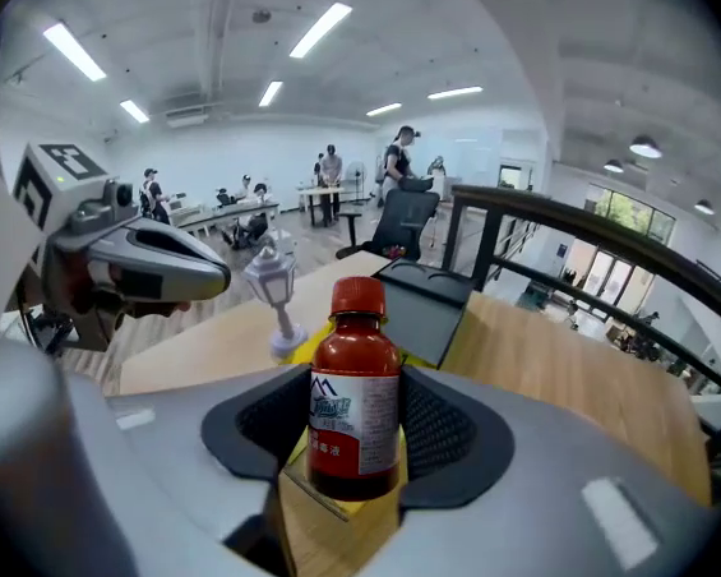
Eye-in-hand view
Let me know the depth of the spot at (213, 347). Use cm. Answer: About 34.7 cm
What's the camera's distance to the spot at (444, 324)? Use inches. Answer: About 12.6 in
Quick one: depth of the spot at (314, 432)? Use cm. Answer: About 8.5 cm
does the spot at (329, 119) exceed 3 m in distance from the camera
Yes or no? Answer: Yes
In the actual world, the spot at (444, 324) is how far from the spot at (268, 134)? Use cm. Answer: About 670.1 cm
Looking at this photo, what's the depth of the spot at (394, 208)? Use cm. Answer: About 169.8 cm
